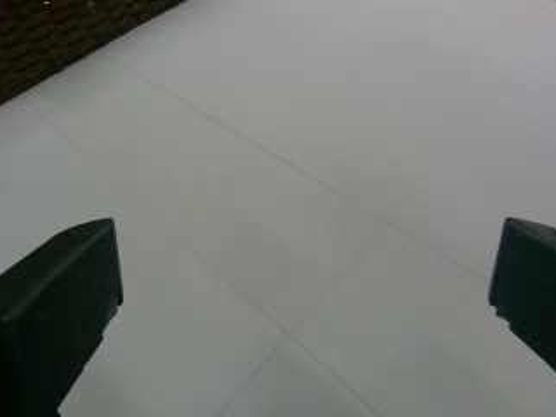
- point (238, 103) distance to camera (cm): 32.0
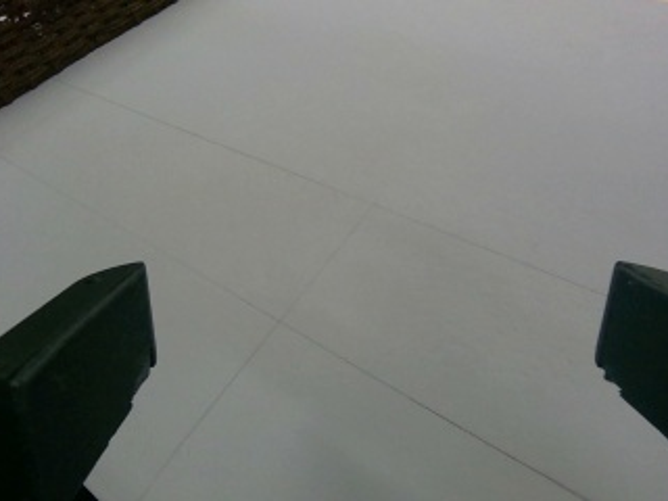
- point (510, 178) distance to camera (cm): 27.1
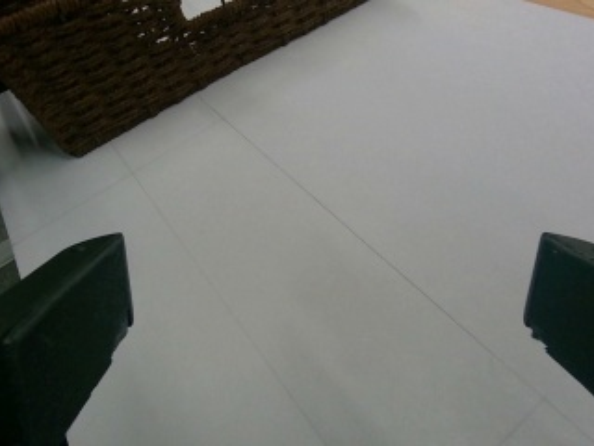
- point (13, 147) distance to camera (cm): 38.7
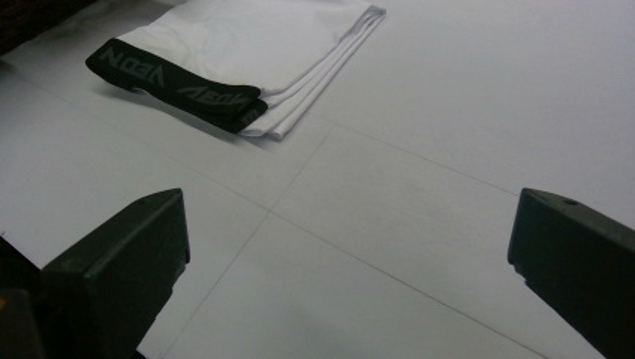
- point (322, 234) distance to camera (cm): 21.3
